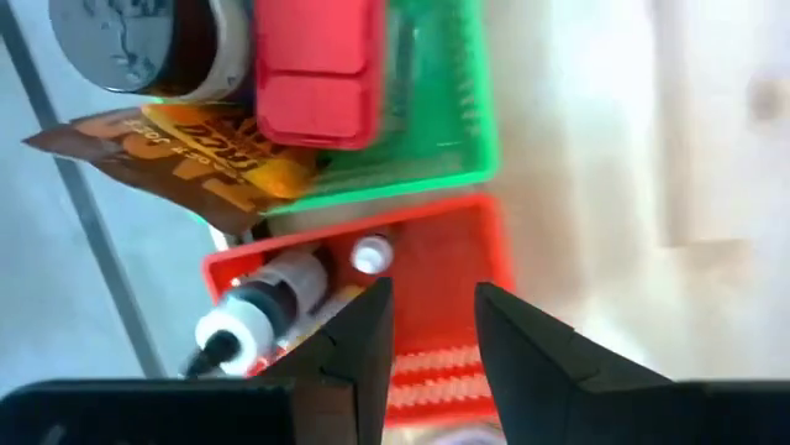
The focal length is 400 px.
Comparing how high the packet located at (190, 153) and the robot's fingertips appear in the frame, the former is higher.
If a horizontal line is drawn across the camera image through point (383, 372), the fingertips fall above it.
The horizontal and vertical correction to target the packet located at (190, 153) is 0.088m to the left and 0.030m up.
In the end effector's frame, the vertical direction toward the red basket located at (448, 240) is down.
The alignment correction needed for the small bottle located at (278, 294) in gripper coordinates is 0.068m to the left and 0.041m down.
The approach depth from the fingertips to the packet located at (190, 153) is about 0.051m.
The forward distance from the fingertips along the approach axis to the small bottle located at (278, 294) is 0.073m.
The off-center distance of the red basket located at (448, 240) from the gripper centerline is 0.019m to the right.
